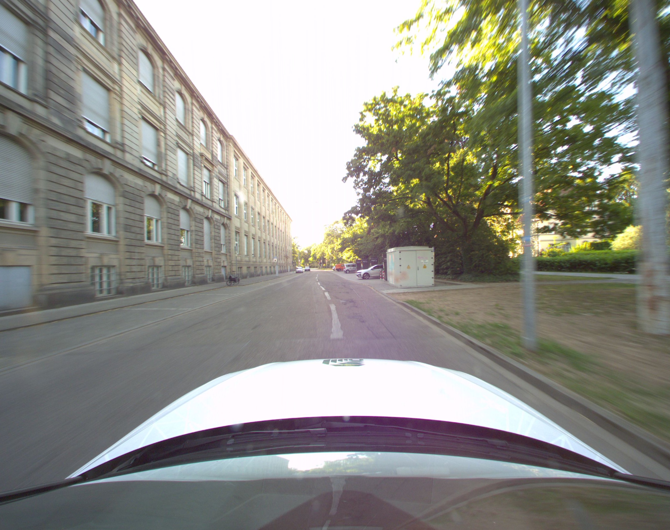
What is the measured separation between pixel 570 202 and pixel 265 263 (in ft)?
125

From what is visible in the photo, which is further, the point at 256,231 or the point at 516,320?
the point at 256,231

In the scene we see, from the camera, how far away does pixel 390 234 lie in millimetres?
29577

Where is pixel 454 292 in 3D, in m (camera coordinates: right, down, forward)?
(5.32, 1.31, 11.68)

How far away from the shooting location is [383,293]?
12.6 meters

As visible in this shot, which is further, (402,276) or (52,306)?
(402,276)

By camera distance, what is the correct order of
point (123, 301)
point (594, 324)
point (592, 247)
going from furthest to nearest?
point (592, 247)
point (123, 301)
point (594, 324)

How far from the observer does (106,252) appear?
1201 cm

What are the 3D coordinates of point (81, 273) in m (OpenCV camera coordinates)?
(-10.89, 0.41, 10.58)

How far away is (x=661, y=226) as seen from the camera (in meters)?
4.29

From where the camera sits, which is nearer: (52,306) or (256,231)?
(52,306)

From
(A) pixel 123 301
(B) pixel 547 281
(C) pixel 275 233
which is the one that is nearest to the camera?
(A) pixel 123 301

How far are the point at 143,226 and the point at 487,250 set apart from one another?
820 inches

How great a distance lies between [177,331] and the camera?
639cm

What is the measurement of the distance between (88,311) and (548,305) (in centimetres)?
1456

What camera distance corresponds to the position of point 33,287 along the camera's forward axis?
8.96 meters

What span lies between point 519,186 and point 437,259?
17.1m

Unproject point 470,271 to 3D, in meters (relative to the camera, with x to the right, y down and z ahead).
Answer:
(9.11, 0.51, 17.47)

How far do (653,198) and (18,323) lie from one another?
1484 centimetres

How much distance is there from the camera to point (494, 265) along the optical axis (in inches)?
639

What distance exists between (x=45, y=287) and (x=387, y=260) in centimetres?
1681

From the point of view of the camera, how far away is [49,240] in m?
9.40

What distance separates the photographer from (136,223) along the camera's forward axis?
13.7 metres
